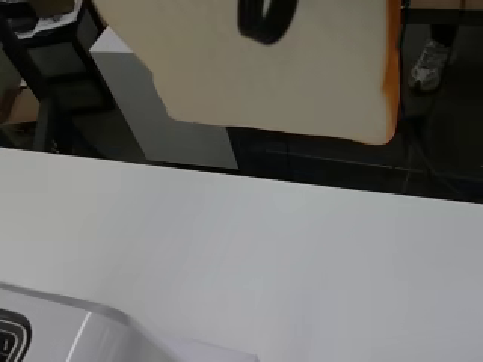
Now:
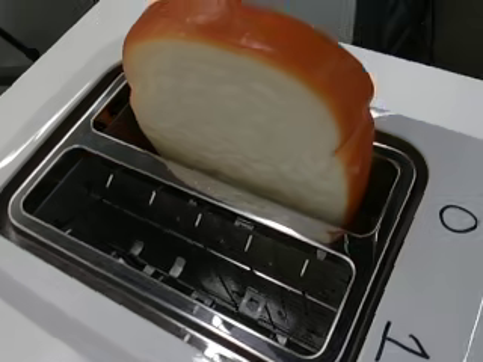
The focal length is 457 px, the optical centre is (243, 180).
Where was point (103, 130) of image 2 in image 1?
out of view
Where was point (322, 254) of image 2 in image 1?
out of view
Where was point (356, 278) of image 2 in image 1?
out of view
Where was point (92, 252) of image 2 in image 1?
out of view
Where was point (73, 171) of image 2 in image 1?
out of view
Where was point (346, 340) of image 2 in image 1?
out of view
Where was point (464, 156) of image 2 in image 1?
[51, 322]
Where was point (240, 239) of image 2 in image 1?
out of view
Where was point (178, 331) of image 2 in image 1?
out of view
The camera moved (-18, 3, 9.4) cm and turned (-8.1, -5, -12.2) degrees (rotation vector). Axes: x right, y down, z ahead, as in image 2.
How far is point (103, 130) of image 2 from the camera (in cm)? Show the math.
Match in image 1: out of view, so can't triangulate
Estimated depth ≈ 21.9 cm
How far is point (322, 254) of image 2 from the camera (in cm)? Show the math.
Match in image 1: out of view, so can't triangulate
Estimated depth ≈ 17.2 cm
